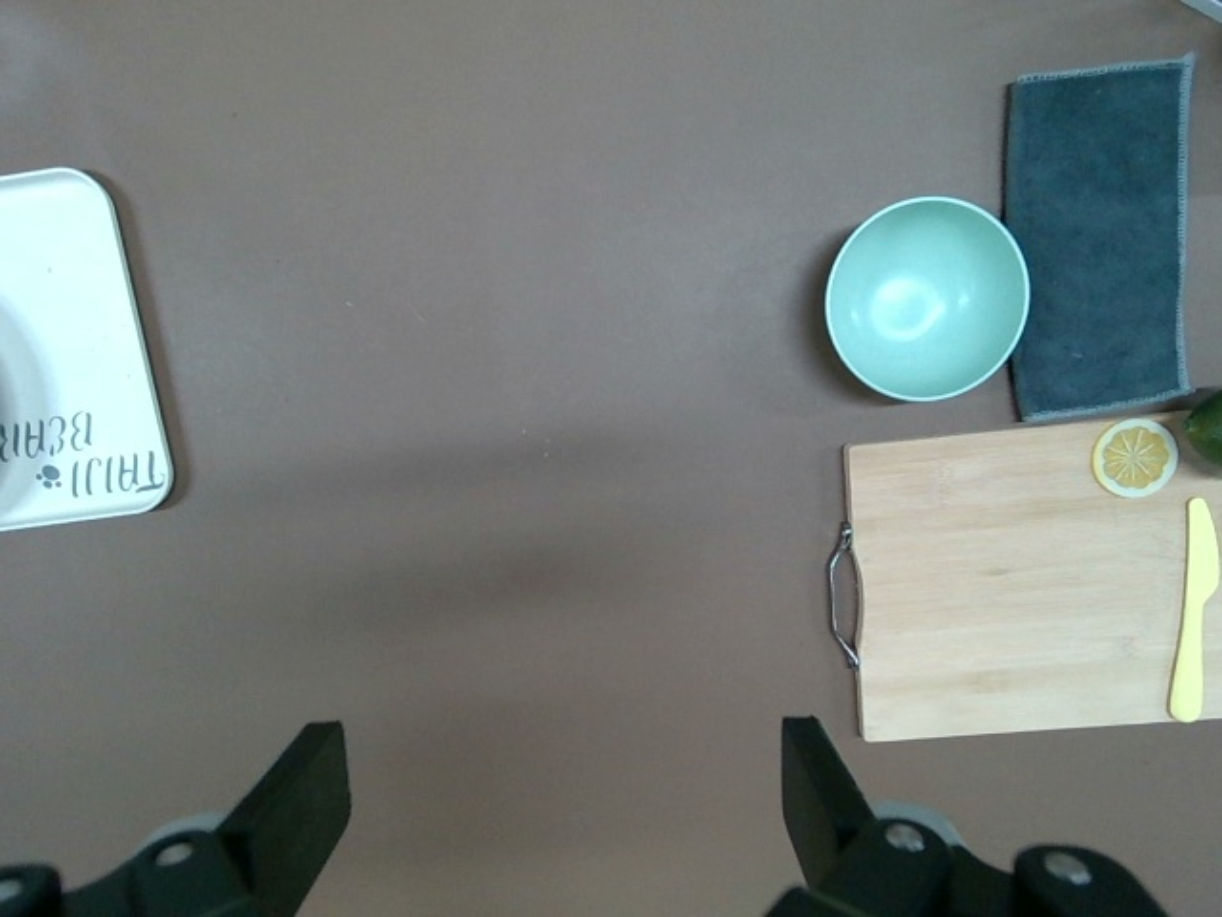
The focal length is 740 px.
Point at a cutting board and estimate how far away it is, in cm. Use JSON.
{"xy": [1024, 587], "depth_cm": 55.3}
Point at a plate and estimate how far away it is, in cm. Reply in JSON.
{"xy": [83, 434], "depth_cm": 58.4}
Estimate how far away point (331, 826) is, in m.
0.140
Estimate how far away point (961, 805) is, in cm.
58.8
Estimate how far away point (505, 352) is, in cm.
55.9
